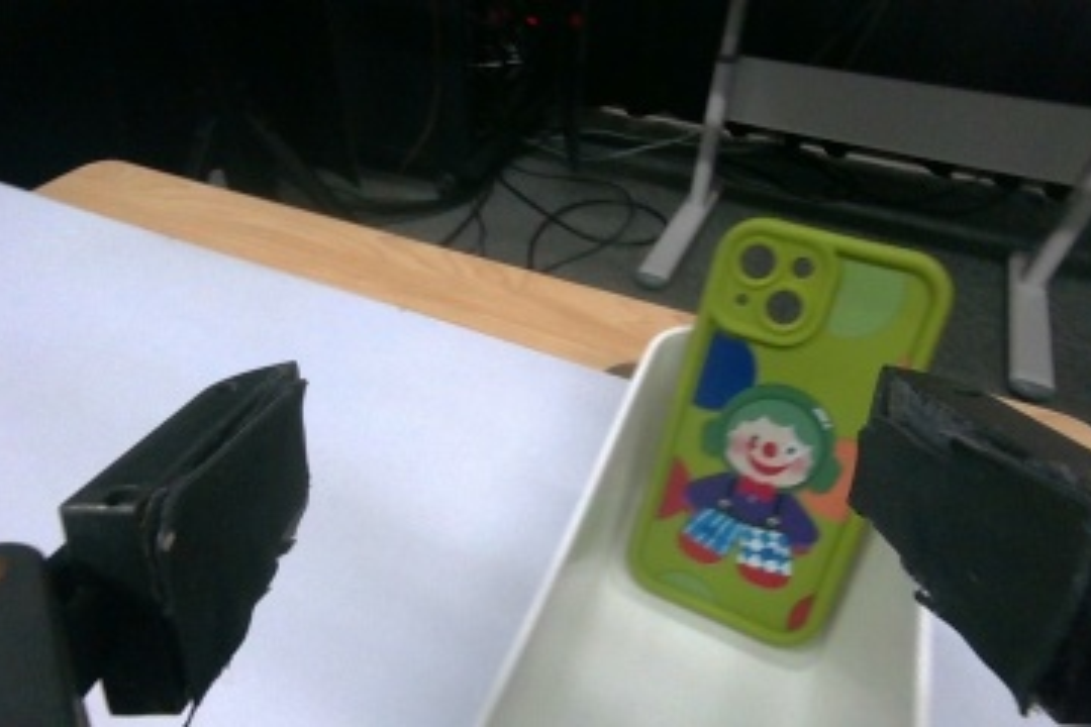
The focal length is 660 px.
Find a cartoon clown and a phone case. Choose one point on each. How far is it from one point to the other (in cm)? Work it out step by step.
Cartoon clown: at (771, 437), depth ≈ 23.8 cm
Phone case: at (825, 304), depth ≈ 22.3 cm
Difference in the image plane ≈ 4.9 cm
Depth difference = 23.8 - 22.3 = 1.5 cm
Straight-line distance = √(difference in the image plane² + depth difference²) = √(4.9² + 1.5²) = 5.1 cm
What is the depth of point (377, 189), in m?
1.732
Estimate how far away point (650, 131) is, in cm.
201.0
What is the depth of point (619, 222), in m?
1.676
